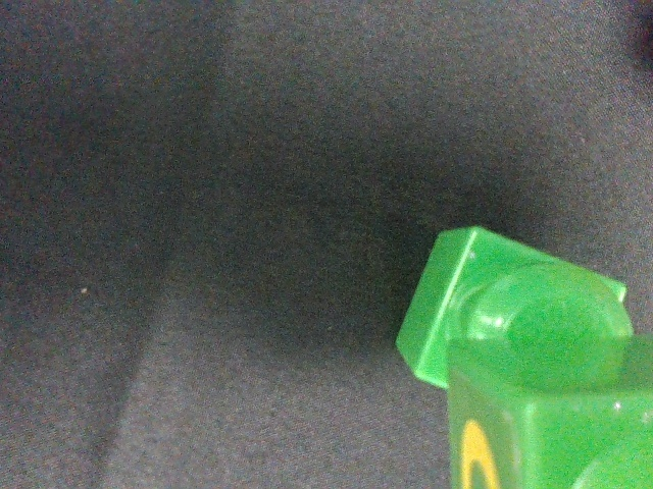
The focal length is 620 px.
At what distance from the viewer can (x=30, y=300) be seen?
157mm

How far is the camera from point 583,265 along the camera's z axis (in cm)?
15.5

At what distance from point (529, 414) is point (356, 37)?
0.365 feet

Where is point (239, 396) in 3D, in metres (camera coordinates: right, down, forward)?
(-0.022, 0.038, 0.156)

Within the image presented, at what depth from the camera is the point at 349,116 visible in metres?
0.156

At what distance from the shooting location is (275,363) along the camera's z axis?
15.6 centimetres

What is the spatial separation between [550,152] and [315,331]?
7.4cm

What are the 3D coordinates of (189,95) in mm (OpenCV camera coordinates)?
(-35, -38, 156)

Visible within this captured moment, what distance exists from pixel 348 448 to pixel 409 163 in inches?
2.88

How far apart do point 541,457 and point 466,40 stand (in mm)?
113

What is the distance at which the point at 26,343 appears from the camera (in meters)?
0.157

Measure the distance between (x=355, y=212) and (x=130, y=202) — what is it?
0.186ft

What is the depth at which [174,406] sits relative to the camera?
0.514 feet

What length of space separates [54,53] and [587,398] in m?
0.146

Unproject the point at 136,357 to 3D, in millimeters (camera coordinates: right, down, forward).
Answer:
(-48, 28, 157)

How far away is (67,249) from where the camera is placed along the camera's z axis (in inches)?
6.18

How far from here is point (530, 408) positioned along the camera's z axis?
0.072 metres

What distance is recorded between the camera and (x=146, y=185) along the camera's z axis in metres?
0.157
